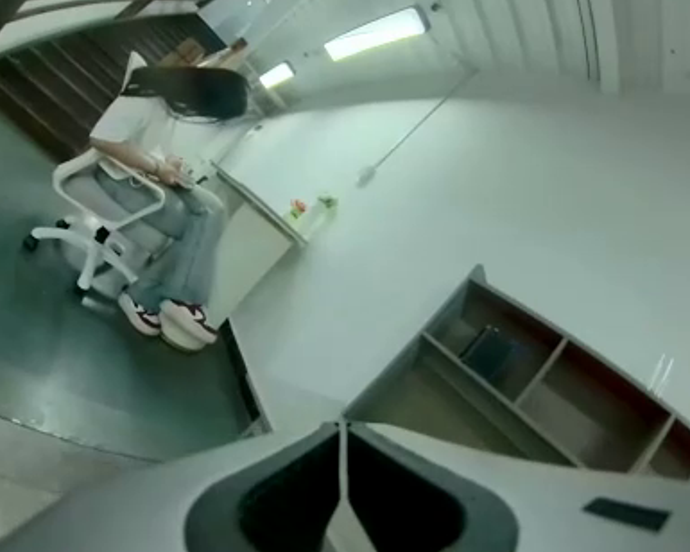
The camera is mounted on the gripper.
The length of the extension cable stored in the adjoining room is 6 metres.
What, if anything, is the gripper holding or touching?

Nothing that can be seen.

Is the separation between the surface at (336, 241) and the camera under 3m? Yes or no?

yes

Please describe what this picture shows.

The picture shows a tilted, wide-angle view of a room in which a person with long dark hair sits on a white wheeled chair at a desk, with a compartmented shelf nearby and a gripper at the lower edge.

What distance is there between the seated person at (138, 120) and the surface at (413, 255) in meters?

1.10m

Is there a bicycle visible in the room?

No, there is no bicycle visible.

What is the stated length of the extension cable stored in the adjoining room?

6 metres

